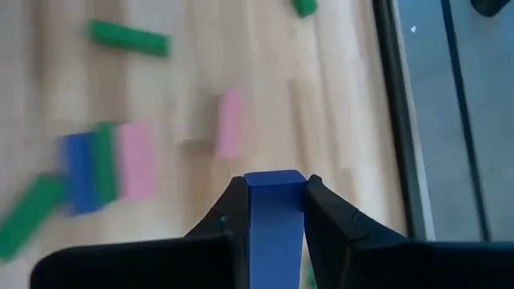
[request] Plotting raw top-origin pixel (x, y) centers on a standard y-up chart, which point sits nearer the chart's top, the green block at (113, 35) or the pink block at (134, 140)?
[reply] The pink block
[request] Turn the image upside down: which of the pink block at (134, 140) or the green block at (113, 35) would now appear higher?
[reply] The pink block
